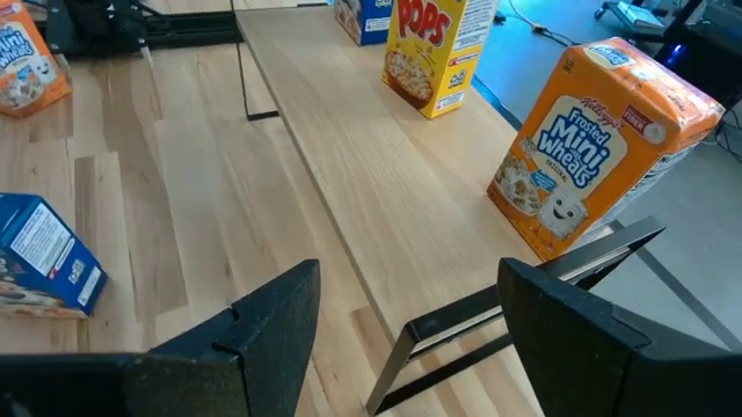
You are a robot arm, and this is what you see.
- how far left or right do the fingers have to go to be in line with the orange box @ (619, 119)
A rough figure will do.
- right: 11 cm
- Say whether the arm needs to shift left or right to align with the yellow box @ (438, 28).
- right
- What lateral offset separates the blue cereal box @ (52, 276) from the gripper's fingertips? A rough figure will do.
- left: 25 cm
- I want to know how far the orange box @ (619, 119) is from the camera. A rough figure will do.
- 19 cm
- How far ahead, along the approach direction, is the yellow box @ (438, 28) from the gripper fingers? A rough figure will do.
- 22 cm
